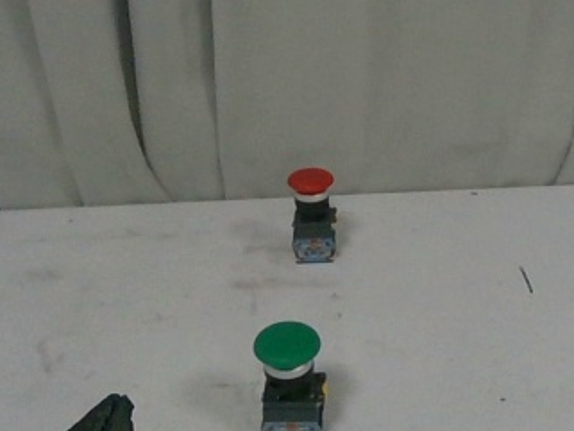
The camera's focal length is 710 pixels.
Compared with the red button located at (310, 183), does the green-capped button located at (287, 346) have more room between it and the photo's bottom edge?
a) yes
b) no
=> b
If a cord tied at the lens exactly reached the green-capped button located at (287, 346), would it be too short for the red button located at (310, 183)?
a) yes
b) no
=> a
